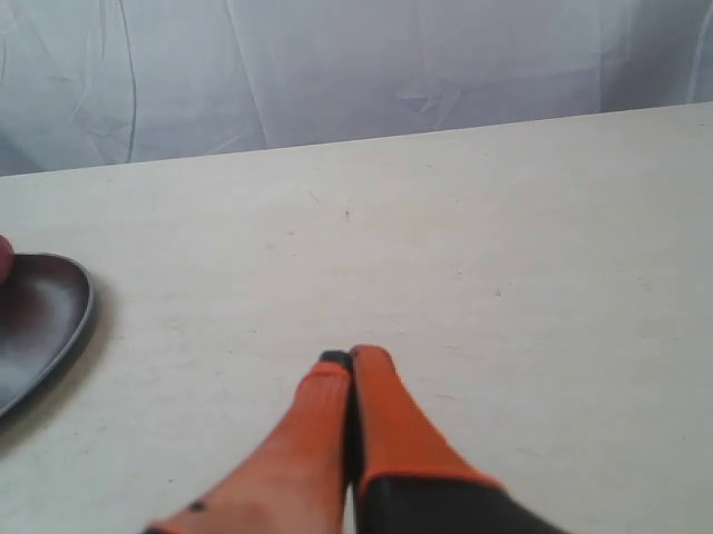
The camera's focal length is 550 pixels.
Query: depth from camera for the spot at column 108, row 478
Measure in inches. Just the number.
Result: 12.7
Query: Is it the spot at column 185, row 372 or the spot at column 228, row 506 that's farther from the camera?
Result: spot at column 185, row 372
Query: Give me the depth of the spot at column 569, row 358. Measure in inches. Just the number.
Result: 13.7
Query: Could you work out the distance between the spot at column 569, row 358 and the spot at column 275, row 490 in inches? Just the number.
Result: 12.6
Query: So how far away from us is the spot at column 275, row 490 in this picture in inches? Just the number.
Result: 2.6
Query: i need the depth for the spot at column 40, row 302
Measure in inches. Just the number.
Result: 19.1
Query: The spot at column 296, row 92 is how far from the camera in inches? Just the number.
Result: 32.0
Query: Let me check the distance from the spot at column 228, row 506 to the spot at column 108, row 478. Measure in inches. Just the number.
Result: 12.2
